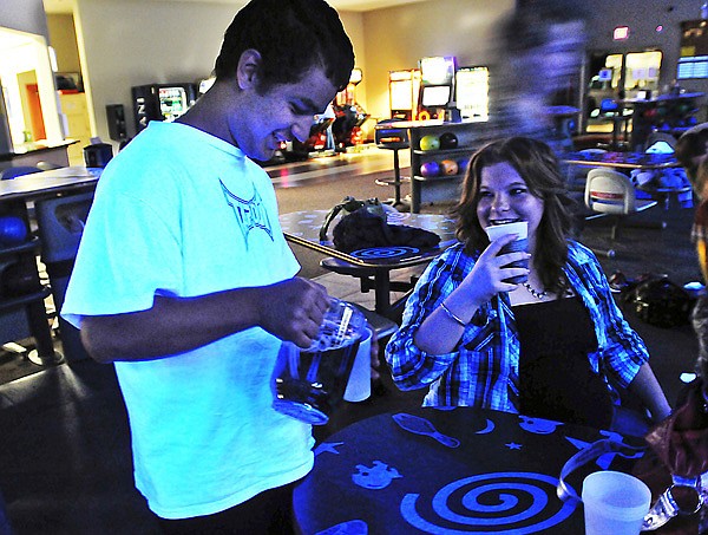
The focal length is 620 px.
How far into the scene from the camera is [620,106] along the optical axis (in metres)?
9.16

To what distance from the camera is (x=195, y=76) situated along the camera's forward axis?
12695 mm

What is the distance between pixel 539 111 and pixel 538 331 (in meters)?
1.00

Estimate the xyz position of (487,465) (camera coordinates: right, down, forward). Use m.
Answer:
(0.26, 0.38, 1.17)

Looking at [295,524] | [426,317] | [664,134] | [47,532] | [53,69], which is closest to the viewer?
[295,524]

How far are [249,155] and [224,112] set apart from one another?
9cm

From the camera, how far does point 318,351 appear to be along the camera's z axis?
958 mm

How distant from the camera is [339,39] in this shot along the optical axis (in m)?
1.04

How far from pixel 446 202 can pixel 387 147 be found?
1095 mm

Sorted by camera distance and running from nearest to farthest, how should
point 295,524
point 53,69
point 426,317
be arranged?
point 295,524, point 426,317, point 53,69

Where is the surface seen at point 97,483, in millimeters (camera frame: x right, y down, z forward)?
(-1080, 909, 2592)

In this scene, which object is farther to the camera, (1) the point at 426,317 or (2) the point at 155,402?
(1) the point at 426,317

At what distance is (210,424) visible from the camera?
1084 mm

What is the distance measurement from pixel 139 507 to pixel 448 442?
1655 millimetres

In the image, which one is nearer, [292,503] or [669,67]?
[292,503]

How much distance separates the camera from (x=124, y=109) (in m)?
11.8

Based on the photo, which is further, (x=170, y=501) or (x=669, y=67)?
(x=669, y=67)

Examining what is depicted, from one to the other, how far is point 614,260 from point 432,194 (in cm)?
295

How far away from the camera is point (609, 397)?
1.64m

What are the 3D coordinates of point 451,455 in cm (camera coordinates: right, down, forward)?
(19, 37, 122)

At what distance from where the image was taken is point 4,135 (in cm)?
743

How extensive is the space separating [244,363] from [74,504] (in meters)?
1.79

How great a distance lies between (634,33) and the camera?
33.3 feet
